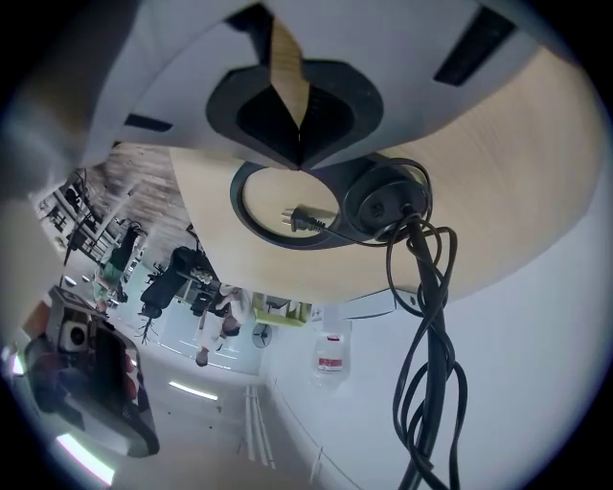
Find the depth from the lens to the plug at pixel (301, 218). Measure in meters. 0.17 meters.
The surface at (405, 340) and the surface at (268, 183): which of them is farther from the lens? The surface at (405, 340).
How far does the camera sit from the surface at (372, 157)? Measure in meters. 0.10 meters.
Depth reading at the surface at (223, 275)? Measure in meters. 0.42 meters.
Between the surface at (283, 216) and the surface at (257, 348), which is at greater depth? The surface at (257, 348).
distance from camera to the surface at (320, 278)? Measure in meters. 0.34 meters.
